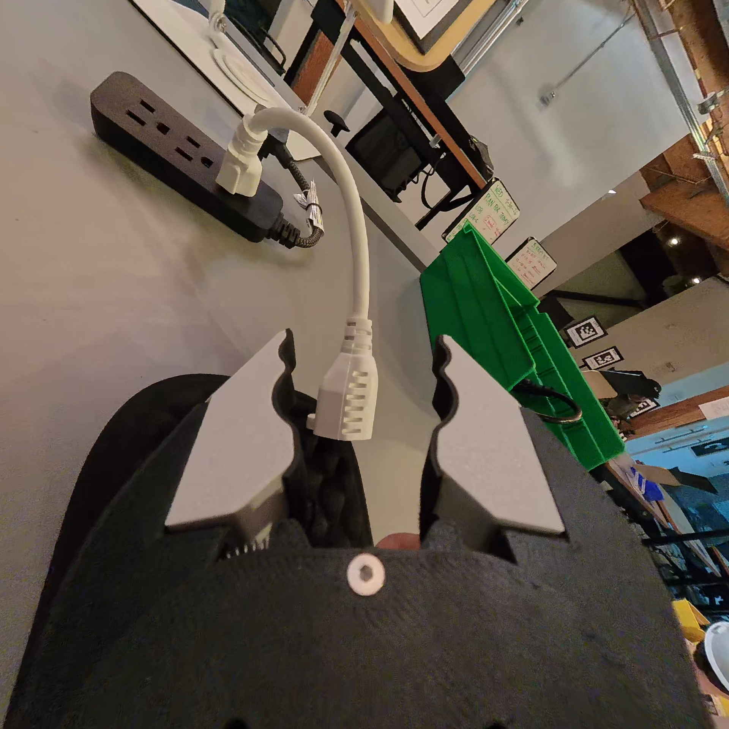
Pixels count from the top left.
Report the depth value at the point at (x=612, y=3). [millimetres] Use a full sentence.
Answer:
Relative to the camera, the point at (x=612, y=3) sits at a depth of 2918 millimetres.
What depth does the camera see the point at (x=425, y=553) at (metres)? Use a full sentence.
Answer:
Measured from the camera, the point at (x=425, y=553) is 0.052 metres away.
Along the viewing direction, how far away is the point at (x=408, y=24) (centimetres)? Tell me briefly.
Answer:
The point at (x=408, y=24) sits 31.3 centimetres from the camera.
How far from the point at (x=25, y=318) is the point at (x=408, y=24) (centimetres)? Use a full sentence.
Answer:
The direct distance between the point at (x=408, y=24) and the point at (x=25, y=318) works out to 42.1 centimetres.
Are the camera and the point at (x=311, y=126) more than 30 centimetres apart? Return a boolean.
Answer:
false
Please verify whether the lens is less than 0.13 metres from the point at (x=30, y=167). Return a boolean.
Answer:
false
